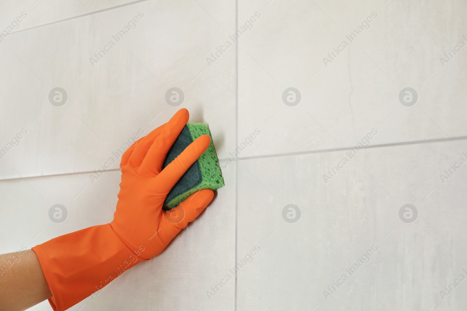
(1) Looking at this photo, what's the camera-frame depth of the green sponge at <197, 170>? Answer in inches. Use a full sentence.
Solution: The green sponge at <197, 170> is at a depth of 16.6 in.
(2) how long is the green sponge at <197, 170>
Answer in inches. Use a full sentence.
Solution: The object referred to as the green sponge at <197, 170> is roughly 3.5 in long.
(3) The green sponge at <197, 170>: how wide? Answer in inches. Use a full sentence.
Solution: The breadth of the green sponge at <197, 170> is about 2.3 in.
